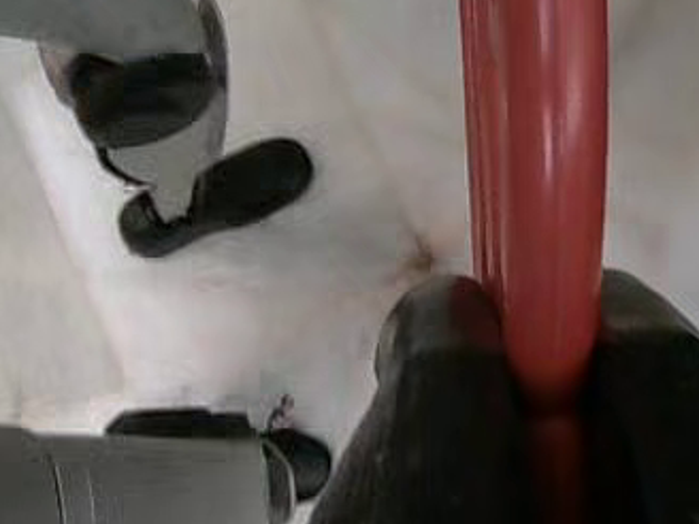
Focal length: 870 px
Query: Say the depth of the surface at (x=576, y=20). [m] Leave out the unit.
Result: 0.065
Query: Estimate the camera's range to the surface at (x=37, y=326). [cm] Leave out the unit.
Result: 83.3
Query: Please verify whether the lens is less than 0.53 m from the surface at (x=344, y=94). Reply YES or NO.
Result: NO
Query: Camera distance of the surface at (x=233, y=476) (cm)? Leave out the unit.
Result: 41.1
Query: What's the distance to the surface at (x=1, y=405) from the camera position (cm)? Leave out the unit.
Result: 82.5
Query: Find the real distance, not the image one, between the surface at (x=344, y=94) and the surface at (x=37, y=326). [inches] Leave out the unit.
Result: 14.2
